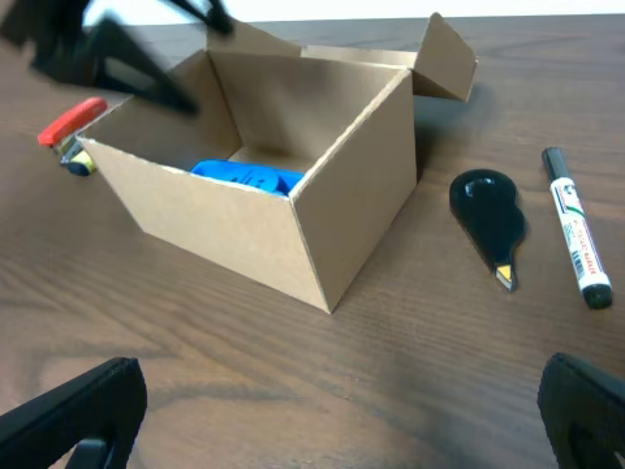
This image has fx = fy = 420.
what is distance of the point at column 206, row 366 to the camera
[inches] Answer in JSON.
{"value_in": 10.4}

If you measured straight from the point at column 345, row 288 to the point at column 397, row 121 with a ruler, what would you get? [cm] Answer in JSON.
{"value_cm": 11.4}

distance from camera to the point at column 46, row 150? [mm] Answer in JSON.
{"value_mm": 516}

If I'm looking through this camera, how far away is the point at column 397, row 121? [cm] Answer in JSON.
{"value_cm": 27.1}

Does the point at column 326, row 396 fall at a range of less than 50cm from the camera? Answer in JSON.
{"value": true}

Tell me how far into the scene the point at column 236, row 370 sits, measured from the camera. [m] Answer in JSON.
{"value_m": 0.257}

